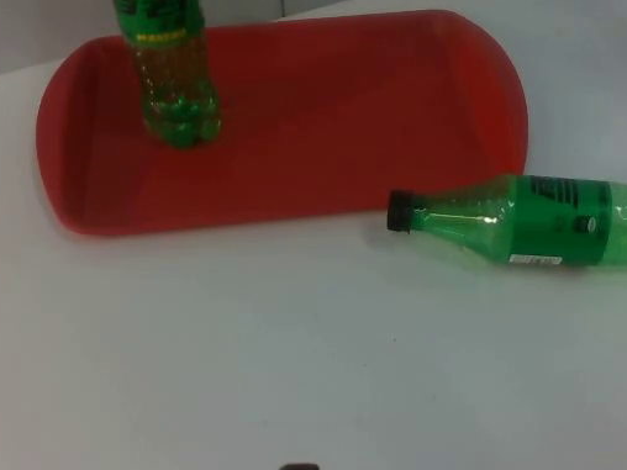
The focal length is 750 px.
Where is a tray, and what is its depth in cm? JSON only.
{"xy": [349, 121], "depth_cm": 63.1}
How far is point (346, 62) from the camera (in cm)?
68.4
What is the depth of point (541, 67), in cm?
68.7
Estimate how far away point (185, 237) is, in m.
0.551
